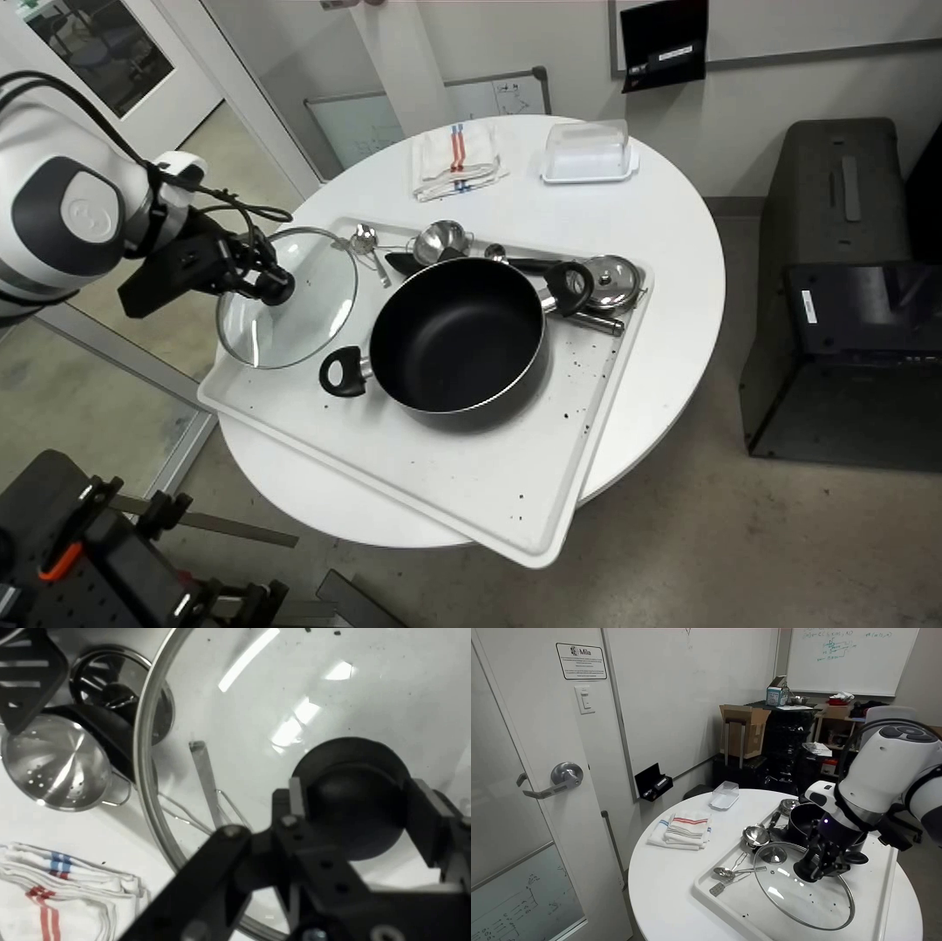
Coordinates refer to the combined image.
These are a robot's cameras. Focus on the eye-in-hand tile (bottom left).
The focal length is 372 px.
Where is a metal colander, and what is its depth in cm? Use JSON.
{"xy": [56, 764], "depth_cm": 32.7}
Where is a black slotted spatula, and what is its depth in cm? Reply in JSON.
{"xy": [21, 674], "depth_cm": 29.2}
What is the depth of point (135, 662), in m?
0.32
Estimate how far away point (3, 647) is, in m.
0.28
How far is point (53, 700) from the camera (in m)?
0.34
